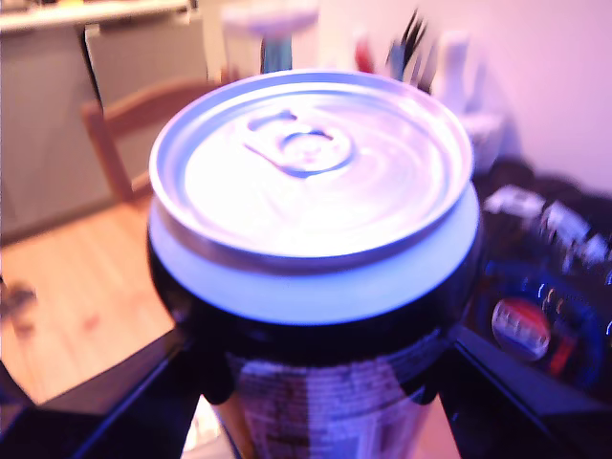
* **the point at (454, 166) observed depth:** 7 cm.
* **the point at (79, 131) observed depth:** 176 cm.
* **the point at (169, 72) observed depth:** 187 cm.
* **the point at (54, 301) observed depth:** 60 cm.
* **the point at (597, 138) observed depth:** 58 cm.
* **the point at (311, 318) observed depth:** 6 cm.
